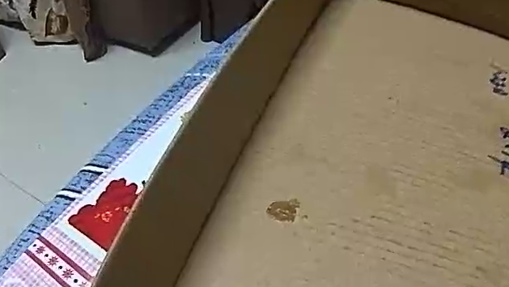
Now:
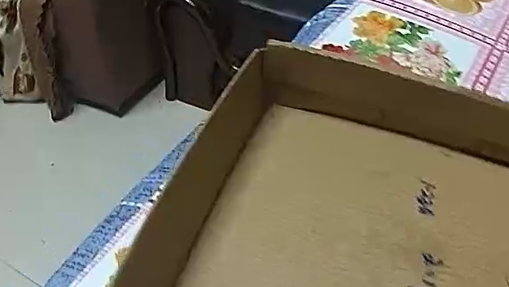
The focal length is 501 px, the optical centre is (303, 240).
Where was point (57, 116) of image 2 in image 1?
[91, 56]
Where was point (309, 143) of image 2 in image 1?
[380, 25]
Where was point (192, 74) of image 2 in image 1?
[229, 15]
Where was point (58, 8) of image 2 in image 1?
out of view
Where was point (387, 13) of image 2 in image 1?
out of view
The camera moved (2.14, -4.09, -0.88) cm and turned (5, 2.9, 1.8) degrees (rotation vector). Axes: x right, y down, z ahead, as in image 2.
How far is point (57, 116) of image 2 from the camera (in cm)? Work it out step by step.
Same point in image 1: (91, 56)
Lens distortion: too large to triangulate
Depth by eye ~ 143.1 cm
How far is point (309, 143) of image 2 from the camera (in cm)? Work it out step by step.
Same point in image 1: (380, 25)
Lens distortion: too large to triangulate
Depth by eye ~ 26.5 cm
